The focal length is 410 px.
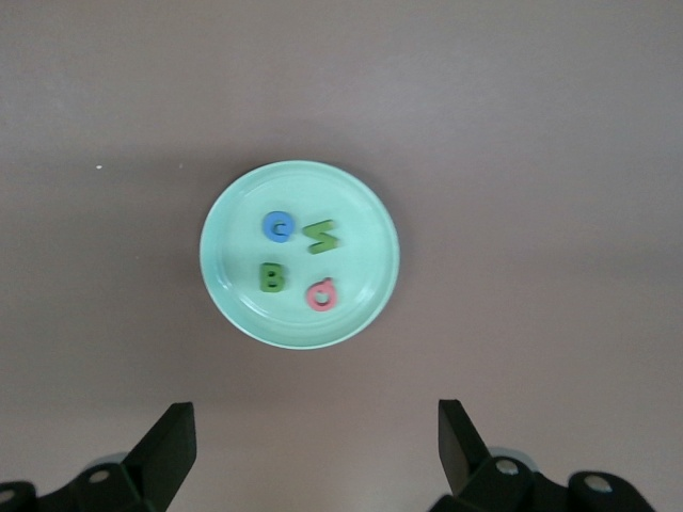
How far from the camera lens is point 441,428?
0.142 metres

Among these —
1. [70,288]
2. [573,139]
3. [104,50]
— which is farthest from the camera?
[70,288]

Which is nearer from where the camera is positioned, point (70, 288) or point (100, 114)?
point (100, 114)

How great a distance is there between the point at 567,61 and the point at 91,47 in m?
0.445

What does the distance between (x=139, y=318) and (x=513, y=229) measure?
41.7cm

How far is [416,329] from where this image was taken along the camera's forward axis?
464 millimetres

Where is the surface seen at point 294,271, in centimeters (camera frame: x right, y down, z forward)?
(-5.3, 1.5, 43.8)

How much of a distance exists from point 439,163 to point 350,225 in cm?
10.8

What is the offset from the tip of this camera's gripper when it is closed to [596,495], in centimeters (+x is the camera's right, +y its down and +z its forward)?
(6.7, -0.7, -7.3)

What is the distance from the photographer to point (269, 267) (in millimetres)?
430

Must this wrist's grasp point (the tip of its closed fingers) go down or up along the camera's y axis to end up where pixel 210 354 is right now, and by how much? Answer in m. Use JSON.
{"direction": "down", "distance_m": 0.051}

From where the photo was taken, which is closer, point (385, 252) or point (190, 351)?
point (385, 252)

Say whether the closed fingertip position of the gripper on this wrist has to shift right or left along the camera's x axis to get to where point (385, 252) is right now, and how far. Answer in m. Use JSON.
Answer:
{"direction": "right", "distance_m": 0.053}

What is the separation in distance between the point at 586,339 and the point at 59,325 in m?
0.596

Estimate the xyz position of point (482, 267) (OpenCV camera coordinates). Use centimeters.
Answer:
(15.0, 1.0, 44.5)

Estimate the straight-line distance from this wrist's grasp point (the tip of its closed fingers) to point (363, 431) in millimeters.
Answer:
372

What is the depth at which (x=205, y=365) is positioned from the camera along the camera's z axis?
0.472 meters

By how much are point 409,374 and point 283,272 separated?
19.0 cm

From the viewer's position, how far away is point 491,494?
9.4cm

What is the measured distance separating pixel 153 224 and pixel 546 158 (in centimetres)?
40.7

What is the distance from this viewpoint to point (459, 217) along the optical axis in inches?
16.89

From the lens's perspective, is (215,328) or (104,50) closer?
(104,50)

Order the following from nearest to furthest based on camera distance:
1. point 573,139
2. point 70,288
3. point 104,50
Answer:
point 104,50 < point 573,139 < point 70,288

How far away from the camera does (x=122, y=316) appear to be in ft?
1.486

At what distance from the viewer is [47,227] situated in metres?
0.423

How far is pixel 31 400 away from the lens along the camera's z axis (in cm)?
48.1

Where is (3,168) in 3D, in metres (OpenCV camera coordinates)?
(-0.337, -0.089, 0.406)
